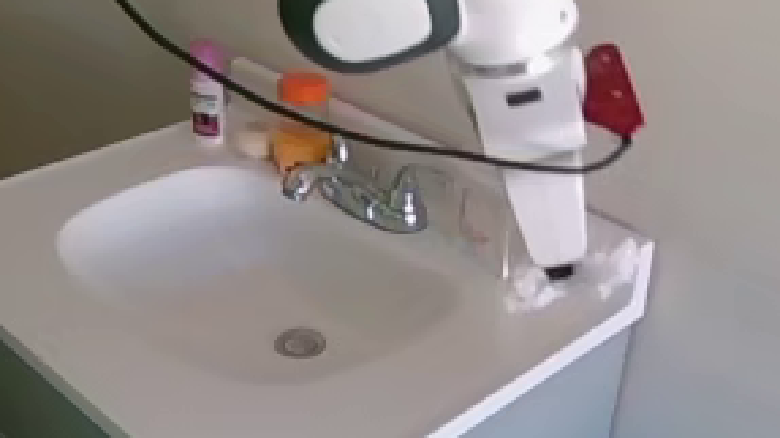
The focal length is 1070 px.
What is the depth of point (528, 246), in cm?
68.0
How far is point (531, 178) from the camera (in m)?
0.66
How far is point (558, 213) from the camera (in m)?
0.66
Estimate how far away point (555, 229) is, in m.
0.67
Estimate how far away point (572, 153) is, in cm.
65.4
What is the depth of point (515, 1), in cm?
62.8
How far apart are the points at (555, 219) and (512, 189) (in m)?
0.03
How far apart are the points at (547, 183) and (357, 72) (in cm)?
13.6
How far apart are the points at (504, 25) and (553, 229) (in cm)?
12.8
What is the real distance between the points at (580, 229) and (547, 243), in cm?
2.2
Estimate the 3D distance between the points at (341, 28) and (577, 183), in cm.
17.1
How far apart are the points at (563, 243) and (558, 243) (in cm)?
0.3
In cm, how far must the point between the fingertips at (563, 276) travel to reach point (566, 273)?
1.3
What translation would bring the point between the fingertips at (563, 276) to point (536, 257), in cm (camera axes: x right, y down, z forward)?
-4.1, -0.7, -14.2
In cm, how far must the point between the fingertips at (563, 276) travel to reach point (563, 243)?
15.3
